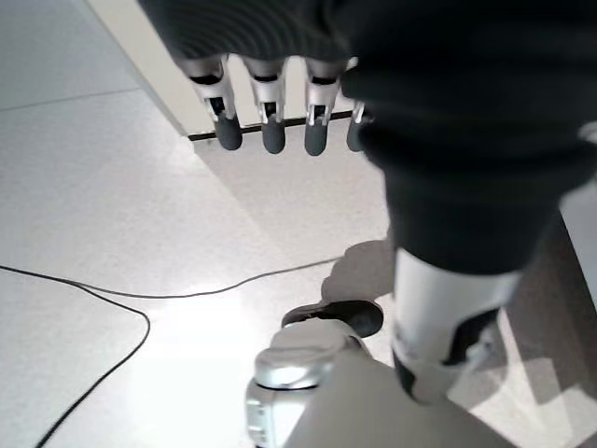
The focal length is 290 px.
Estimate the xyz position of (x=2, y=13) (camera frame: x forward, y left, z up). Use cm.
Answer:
(76.9, 79.8, 63.9)

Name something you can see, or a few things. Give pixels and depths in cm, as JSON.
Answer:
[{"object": "floor", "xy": [113, 215], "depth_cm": 61.7}]

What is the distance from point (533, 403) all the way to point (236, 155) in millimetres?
748

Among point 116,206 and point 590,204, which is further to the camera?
point 116,206

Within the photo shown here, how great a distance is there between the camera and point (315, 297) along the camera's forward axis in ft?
1.859

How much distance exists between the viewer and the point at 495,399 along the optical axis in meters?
0.524

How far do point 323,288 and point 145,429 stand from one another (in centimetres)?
41.2

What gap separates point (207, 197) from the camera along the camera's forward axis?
0.620 metres

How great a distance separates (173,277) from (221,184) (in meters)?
0.221

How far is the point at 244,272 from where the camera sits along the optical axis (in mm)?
581

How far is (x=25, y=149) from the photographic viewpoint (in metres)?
0.662

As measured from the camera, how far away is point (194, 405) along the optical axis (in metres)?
0.527

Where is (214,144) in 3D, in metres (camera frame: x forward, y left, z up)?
(0.647, 0.181, 0.234)

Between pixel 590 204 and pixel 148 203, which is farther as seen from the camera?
pixel 148 203

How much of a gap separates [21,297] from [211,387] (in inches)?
16.93

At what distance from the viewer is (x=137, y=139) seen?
65.8 cm

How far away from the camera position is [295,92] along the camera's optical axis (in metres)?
0.555
